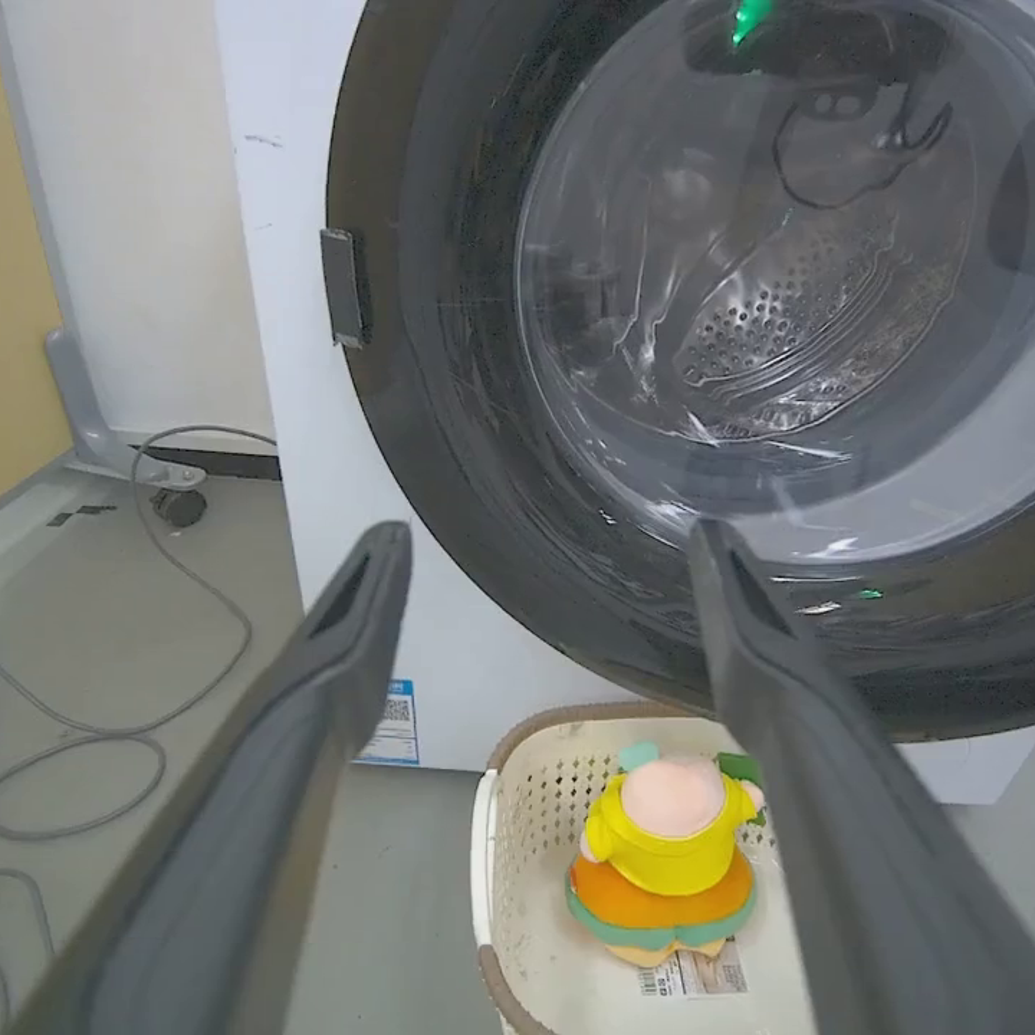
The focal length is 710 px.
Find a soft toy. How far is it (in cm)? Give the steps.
Position in the image: (657, 881)
Opposite edges: (634, 964), (706, 757)
Apparent size = √((706 - 634)² + (964 - 757)²) = 219 px
Physical size ≈ 16.4 cm
Distance = focal length × physical size / apparent size = 710 × 16.4 / 219 = 53.2 cm
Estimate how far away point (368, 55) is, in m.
0.320
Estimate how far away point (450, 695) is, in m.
0.578
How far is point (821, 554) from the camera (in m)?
0.479
